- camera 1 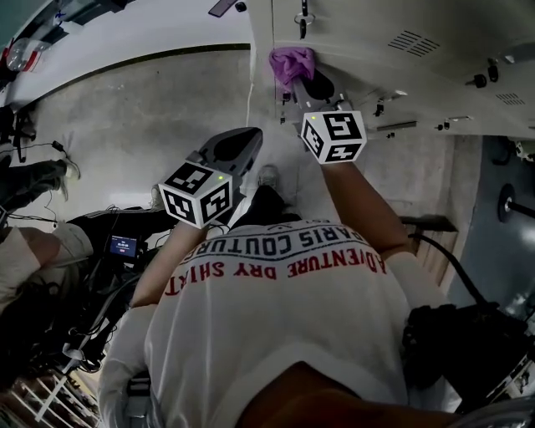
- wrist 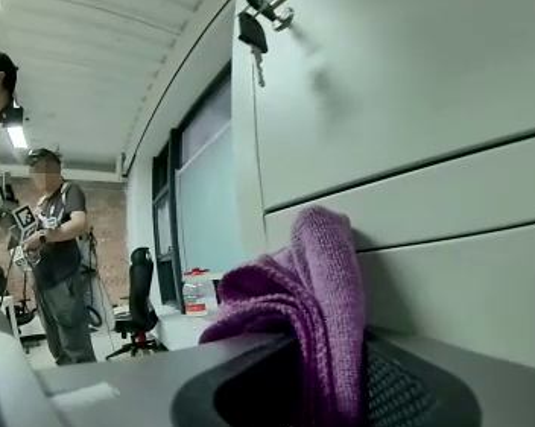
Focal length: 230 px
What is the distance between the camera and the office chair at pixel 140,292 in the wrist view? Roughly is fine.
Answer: The office chair at pixel 140,292 in the wrist view sits about 2.3 metres away.
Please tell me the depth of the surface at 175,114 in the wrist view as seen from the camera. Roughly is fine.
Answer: It's roughly 2.7 metres from the lens.
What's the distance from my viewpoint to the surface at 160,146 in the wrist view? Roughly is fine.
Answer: 3.4 metres or so.
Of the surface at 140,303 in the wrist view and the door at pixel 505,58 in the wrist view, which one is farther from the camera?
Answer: It's the surface at 140,303 in the wrist view.
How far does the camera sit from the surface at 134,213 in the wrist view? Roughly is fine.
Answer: The surface at 134,213 in the wrist view sits about 3.4 metres away.
